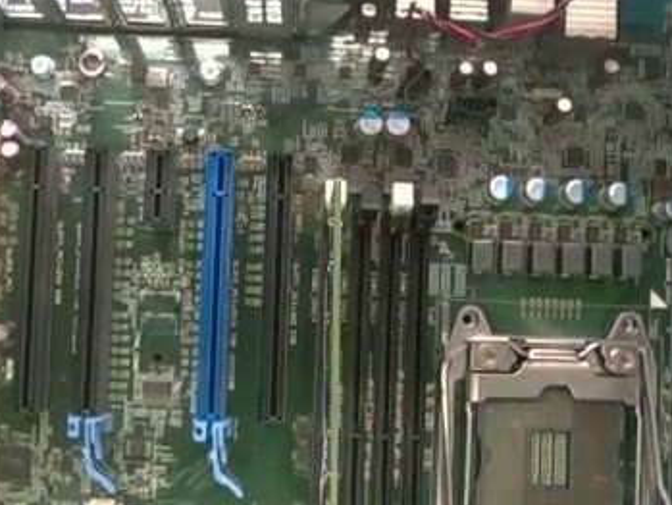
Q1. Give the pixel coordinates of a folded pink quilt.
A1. There isn't a folded pink quilt in this view.

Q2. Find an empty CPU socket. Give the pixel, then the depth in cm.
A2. [542, 455], 26 cm

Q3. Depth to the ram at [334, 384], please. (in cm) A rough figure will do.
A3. Looks like 26 cm.

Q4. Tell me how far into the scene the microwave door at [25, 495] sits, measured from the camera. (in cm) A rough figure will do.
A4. I can't tell, because I don't see any microwave door.

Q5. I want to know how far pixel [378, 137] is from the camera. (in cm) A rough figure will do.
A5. About 27 cm.

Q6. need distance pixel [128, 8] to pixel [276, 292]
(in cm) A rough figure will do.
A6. Roughly 10 cm.

